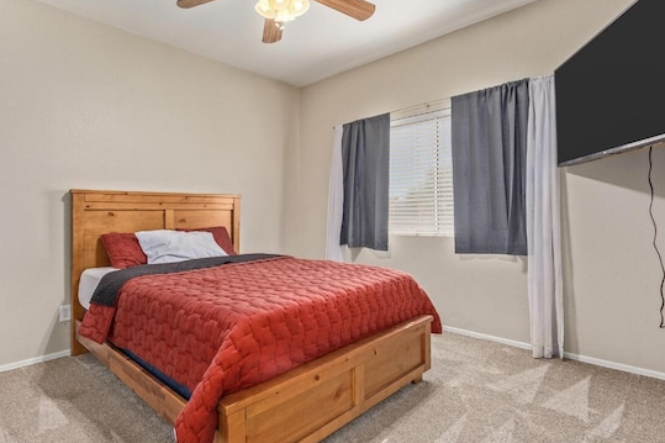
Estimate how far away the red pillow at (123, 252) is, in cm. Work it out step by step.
Opposite edges: (100, 235), (146, 262)
Physical size ≈ 40.4 cm
Size in pixels = sqrt((146 - 100)^2 + (262 - 235)^2) = 53 px
Focal length ≈ 390 px
Depth = focal length * physical size / size in pixels = 390 * 40.4 / 53 = 297.3 cm
